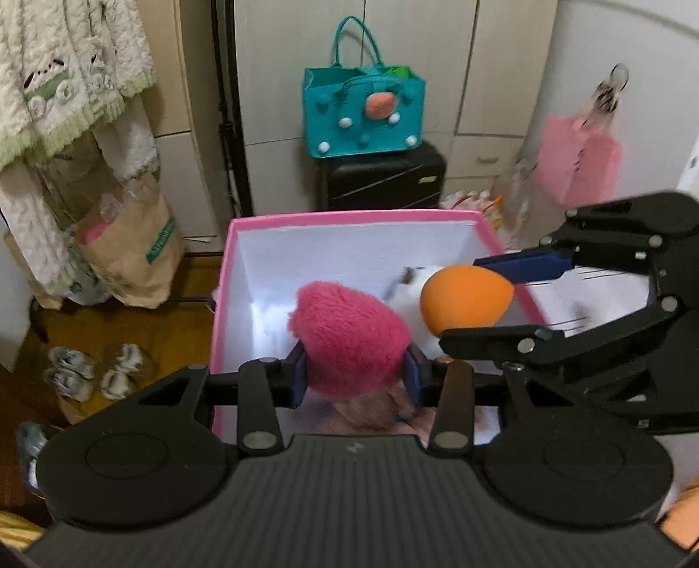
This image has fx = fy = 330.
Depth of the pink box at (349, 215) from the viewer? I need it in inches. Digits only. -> 10
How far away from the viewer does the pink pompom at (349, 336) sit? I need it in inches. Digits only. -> 5
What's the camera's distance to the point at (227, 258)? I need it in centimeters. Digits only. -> 21
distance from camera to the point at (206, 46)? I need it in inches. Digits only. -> 32
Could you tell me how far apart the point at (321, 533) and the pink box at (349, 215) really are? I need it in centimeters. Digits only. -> 23
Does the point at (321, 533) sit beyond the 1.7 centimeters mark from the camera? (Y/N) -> Y
